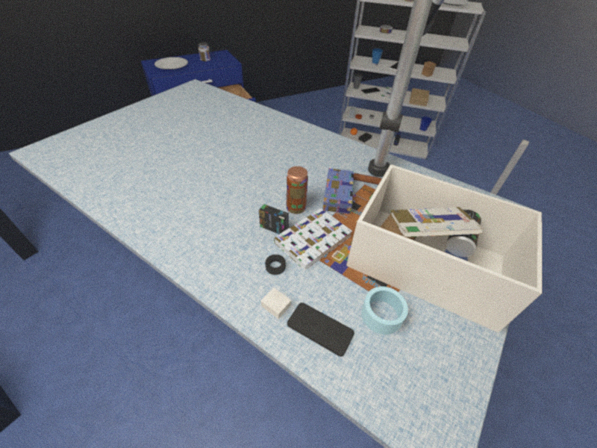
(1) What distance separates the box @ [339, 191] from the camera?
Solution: 100.0 cm
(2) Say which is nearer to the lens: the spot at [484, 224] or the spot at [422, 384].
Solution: the spot at [422, 384]
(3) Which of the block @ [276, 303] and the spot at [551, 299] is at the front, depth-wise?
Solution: the block @ [276, 303]
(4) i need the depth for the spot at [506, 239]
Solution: 85.0 cm
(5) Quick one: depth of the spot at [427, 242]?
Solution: 91.3 cm
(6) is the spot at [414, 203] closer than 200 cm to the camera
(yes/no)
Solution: yes
